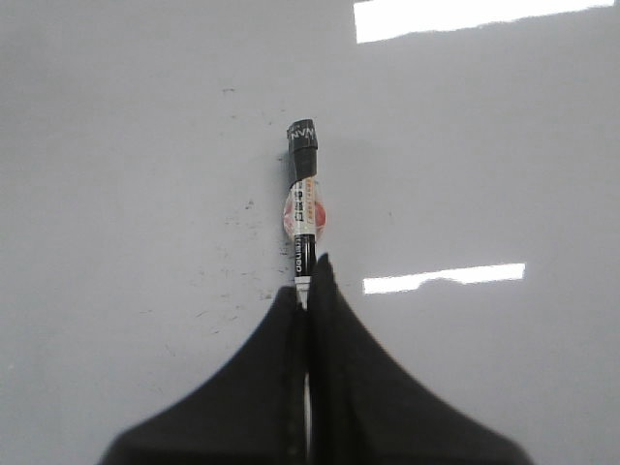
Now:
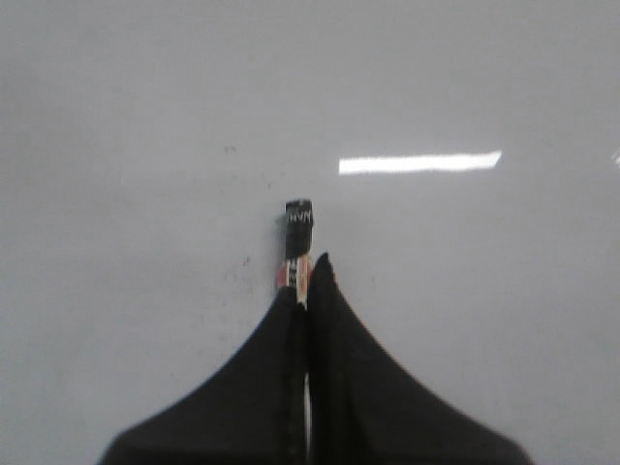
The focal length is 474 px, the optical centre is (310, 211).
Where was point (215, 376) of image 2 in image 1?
on the gripper
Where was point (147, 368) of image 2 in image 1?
[137, 339]
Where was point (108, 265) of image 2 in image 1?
[98, 221]
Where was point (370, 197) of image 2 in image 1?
[379, 125]
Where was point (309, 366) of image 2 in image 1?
on the gripper
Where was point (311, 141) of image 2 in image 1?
[311, 76]
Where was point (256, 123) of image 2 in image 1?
[253, 64]
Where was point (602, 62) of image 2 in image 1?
out of view
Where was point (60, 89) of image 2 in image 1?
[61, 52]
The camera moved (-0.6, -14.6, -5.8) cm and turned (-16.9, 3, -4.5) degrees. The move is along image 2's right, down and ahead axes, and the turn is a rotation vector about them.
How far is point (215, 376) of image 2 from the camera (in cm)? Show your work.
Same point in image 1: it moves with the camera, so can't triangulate
Estimated depth ≈ 8.0 cm
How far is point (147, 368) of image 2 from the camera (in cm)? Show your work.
Same point in image 1: (137, 339)
Lens distortion: small
Corrected for the turn = (137, 339) rotated by (16.9, -3, 4.5) degrees = (110, 183)
Disparity in y = 183 - 368 = -185 px
Pixels from centre = 183 - 211 = -28 px
Depth = (focal length * move down - pixels from centre * move ahead) / disparity = (474 * (-14.6) - (-28) * (-5.8)) / (-185) = (-6920.4 - 162.4) / (-185) = -7082.8 / (-185) = 38.3 cm
